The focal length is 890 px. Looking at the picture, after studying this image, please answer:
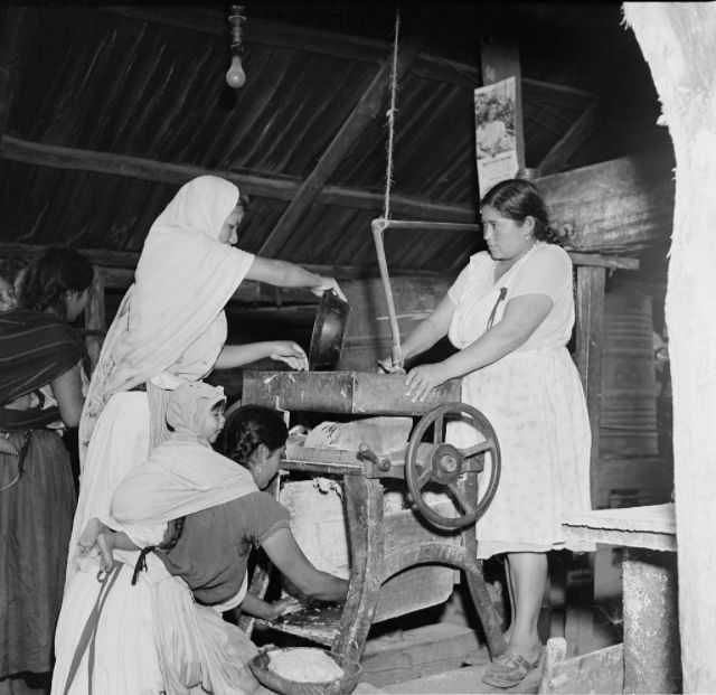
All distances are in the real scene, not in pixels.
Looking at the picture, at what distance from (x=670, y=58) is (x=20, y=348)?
124 inches

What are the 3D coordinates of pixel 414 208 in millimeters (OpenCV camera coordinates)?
(465, -1141, 7285)

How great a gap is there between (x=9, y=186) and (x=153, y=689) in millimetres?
3775

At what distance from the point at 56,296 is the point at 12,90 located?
1.54 meters

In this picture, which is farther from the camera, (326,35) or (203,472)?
(326,35)

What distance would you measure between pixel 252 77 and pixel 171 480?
132 inches

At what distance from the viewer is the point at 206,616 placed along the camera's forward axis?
11.2 feet

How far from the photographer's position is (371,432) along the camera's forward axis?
394 centimetres

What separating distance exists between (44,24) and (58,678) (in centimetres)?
348

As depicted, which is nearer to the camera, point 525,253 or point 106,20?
point 525,253

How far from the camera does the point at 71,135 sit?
566 cm

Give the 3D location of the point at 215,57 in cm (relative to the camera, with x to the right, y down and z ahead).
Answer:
(-89, -181, 554)

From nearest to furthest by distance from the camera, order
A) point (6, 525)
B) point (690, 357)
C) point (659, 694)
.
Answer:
1. point (690, 357)
2. point (659, 694)
3. point (6, 525)

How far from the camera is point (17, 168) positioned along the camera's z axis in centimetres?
566

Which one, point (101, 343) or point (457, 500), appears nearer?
point (457, 500)

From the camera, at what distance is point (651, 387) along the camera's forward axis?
21.8 feet

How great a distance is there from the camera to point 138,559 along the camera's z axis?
10.6 feet

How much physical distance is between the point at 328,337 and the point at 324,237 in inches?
140

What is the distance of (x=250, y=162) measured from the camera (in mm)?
6402

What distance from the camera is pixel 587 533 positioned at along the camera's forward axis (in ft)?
8.63

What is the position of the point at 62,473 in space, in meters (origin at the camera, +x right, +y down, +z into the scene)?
(-1.46, 0.62, 4.37)

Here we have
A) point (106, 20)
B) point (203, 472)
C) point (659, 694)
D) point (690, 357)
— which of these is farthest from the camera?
point (106, 20)

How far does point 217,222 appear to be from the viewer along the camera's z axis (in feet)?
12.3
